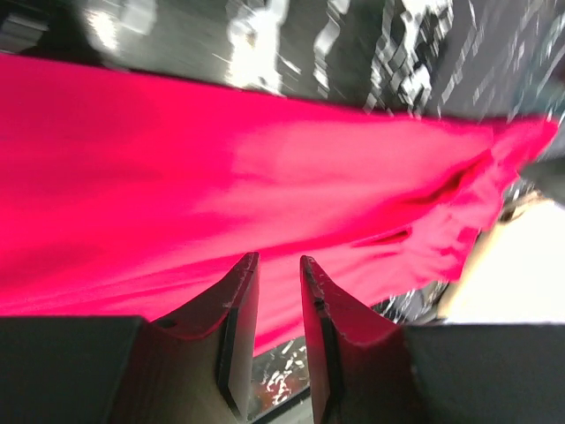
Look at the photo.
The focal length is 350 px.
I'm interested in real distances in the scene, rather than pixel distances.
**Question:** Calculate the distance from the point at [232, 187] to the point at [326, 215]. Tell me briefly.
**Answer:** approx 0.084 metres

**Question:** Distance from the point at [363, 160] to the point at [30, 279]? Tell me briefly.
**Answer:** They're about 0.193 metres apart.

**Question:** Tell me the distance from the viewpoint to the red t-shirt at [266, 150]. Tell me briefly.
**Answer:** Depth: 0.179 metres.

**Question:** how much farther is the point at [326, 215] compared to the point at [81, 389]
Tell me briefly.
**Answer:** I'd say 0.211 metres.

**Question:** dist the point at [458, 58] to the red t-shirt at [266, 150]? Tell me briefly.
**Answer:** Roughly 0.166 metres.

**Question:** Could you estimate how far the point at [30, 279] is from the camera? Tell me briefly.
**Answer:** Approximately 0.141 metres.

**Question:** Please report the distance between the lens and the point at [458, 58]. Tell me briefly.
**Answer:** Looks like 0.241 metres.

